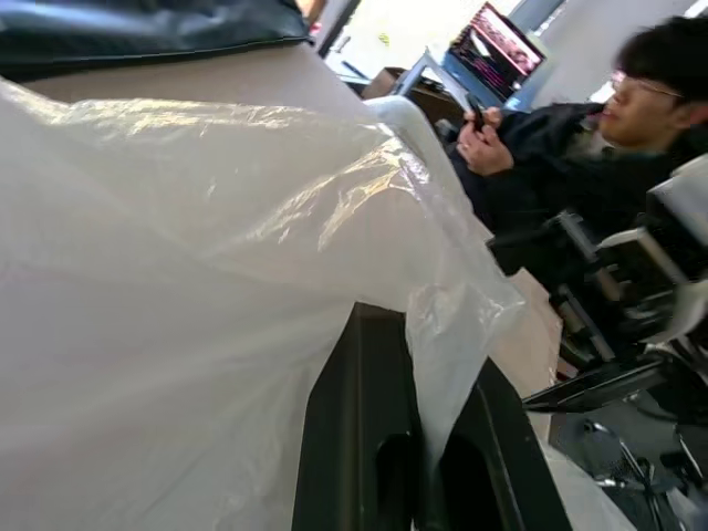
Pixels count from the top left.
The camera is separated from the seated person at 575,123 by 41 in.
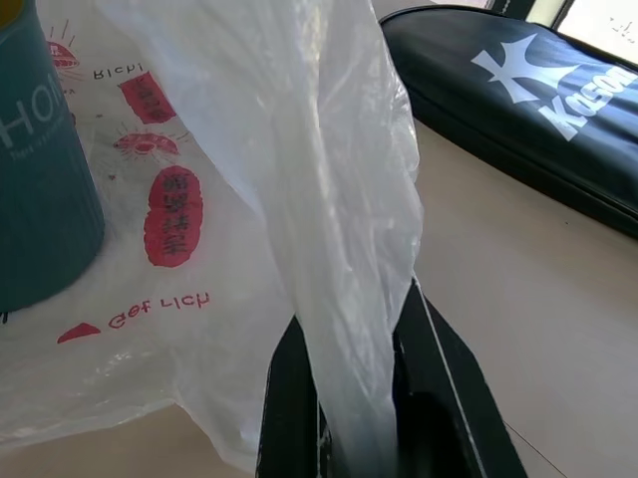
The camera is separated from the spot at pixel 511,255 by 9 in.
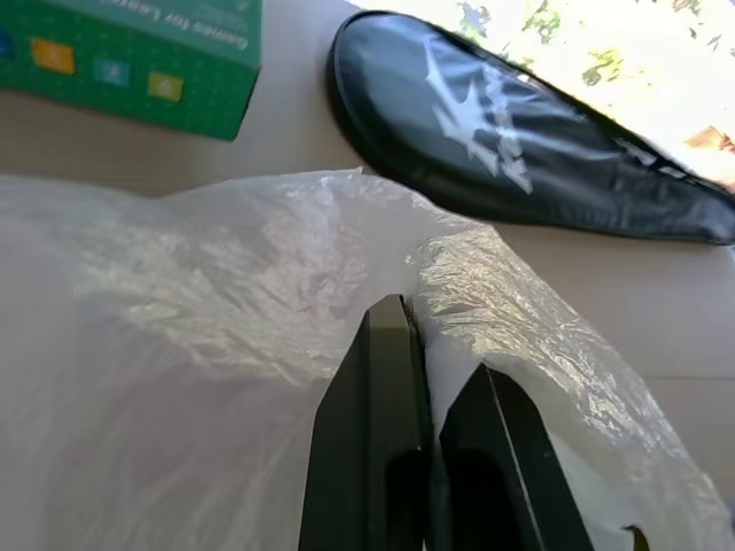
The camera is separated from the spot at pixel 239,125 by 12 in.
